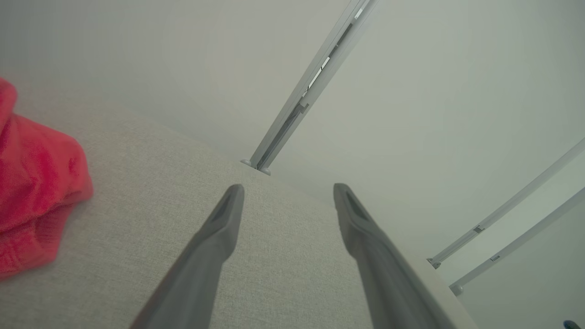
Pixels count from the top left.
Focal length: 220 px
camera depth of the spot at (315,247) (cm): 35.8
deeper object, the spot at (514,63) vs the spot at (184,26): spot at (514,63)
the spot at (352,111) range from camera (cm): 70.2
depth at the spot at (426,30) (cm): 60.3
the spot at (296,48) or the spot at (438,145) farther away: spot at (438,145)
